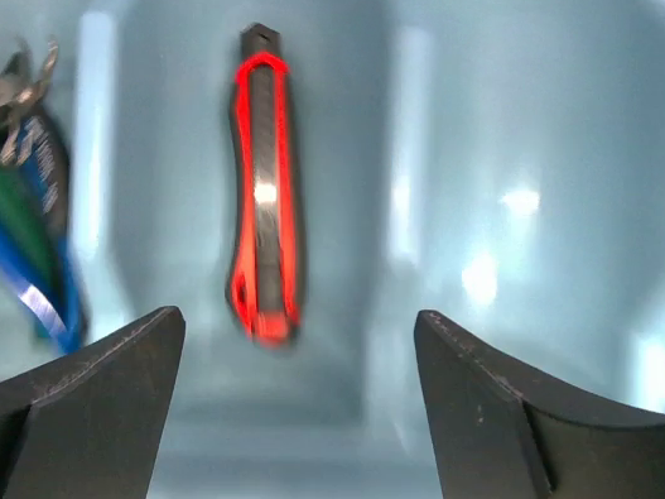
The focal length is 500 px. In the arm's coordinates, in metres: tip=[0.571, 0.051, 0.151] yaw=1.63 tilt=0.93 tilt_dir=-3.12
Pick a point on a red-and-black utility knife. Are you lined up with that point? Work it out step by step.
Red-and-black utility knife: pixel (265, 284)
Spot straight below the gripper: (294, 308)
Error right in the image ~ -0.014 m
Error up in the image ~ 0.012 m
Image right, in the arm's axes = (cos(yaw), sin(yaw)) = (cos(1.63), sin(1.63)) = (-0.059, 0.998)
Image up, in the arm's axes = (-sin(yaw), cos(yaw)) = (-0.998, -0.059)
Move = error right * image right + error up * image up = -0.014 * (-0.059, 0.998) + 0.012 * (-0.998, -0.059) = (-0.011, -0.015) m
Target = tip + move = (0.571, 0.051) + (-0.011, -0.015) = (0.560, 0.036) m
Distance to move = sqrt((-0.011)**2 + (-0.015)**2) = 0.019 m
Lined up (within 0.02 m)? 0.019 < 0.02, so yes
